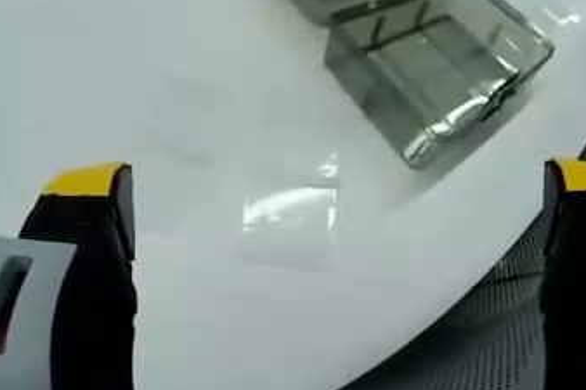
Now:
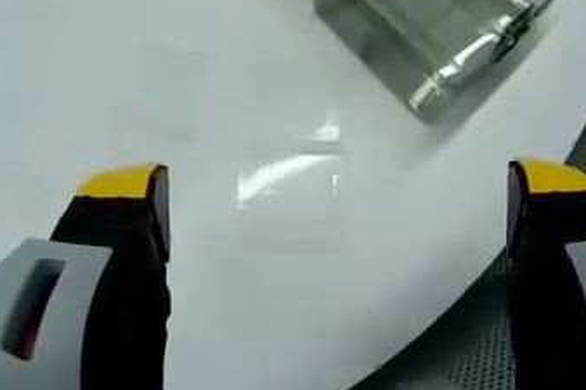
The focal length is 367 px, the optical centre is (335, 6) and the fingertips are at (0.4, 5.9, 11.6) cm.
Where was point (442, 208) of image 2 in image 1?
[426, 244]
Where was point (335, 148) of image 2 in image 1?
[333, 184]
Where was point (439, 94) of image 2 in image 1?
[430, 146]
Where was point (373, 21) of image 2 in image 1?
[375, 76]
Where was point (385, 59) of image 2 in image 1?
[383, 111]
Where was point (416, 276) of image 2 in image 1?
[399, 301]
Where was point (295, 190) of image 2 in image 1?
[296, 218]
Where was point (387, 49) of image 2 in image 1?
[386, 102]
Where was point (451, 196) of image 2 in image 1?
[435, 234]
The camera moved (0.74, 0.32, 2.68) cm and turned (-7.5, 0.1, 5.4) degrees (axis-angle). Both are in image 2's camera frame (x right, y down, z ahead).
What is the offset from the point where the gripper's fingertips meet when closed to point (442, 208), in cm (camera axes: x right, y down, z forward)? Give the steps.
In image 1: (426, 244)
Lens distortion: too large to triangulate
Depth by eye: about 16.3 cm
Right of the camera: about 5.6 cm
Down from the camera: about 10.5 cm
Offset = (right, down, depth) - fingertips = (5.6, 10.5, 16.3) - (0.4, 5.9, 11.6) = (5.2, 4.6, 4.7) cm
Between the fingers? no
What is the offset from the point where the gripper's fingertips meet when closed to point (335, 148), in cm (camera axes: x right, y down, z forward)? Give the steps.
In image 1: (333, 184)
Lens distortion: too large to triangulate
Depth by eye: about 18.3 cm
Right of the camera: about 0.0 cm
Down from the camera: about 7.5 cm
Offset = (right, down, depth) - fingertips = (0.0, 7.5, 18.3) - (0.4, 5.9, 11.6) = (-0.4, 1.6, 6.7) cm
Between the fingers? no
